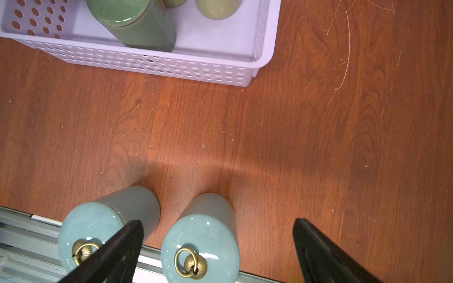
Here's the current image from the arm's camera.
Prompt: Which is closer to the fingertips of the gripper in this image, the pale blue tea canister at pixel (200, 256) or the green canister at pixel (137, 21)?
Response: the pale blue tea canister

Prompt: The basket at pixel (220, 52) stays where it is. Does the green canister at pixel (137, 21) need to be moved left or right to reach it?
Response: right

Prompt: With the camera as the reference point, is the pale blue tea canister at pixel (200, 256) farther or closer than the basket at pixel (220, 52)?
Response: closer

